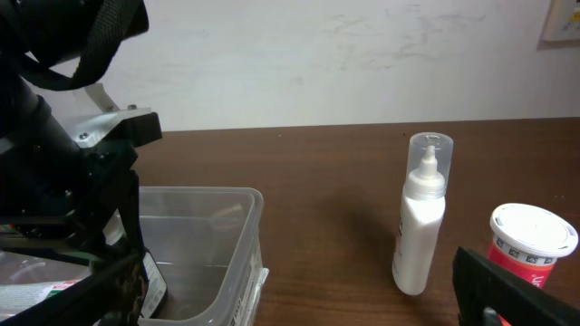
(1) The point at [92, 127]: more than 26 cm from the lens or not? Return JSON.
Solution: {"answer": false}
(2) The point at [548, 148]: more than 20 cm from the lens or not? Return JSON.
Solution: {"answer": true}
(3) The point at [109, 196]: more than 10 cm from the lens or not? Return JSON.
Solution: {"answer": true}
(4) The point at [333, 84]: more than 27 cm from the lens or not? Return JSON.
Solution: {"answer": true}
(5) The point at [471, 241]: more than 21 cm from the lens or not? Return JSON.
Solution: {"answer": true}
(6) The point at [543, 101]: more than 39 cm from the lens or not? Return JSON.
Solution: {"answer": true}
